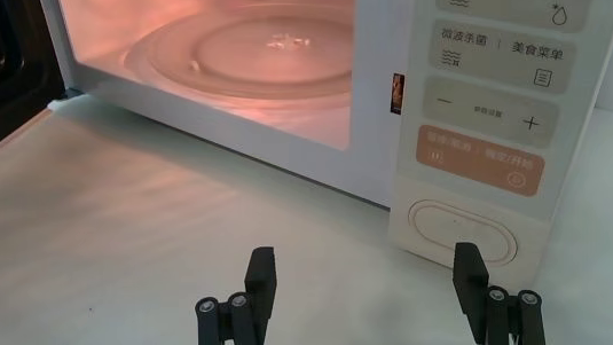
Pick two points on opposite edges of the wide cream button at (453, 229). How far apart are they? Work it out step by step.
Real size ≈ 5.9 cm
Edges: (408, 212), (515, 252)
Apparent size = √((515 − 408)² + (252 − 212)²) = 114 px
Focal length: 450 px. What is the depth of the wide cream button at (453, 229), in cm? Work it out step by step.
Depth = focal length × real size ÷ apparent size = 450 × 5.9 ÷ 114 = 23.3 cm
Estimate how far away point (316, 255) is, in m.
0.279
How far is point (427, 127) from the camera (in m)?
0.223
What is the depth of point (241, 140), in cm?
33.6
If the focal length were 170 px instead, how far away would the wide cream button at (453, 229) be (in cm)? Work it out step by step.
Depth = focal length × real size ÷ apparent size = 170 × 5.9 ÷ 114 = 8.8 cm
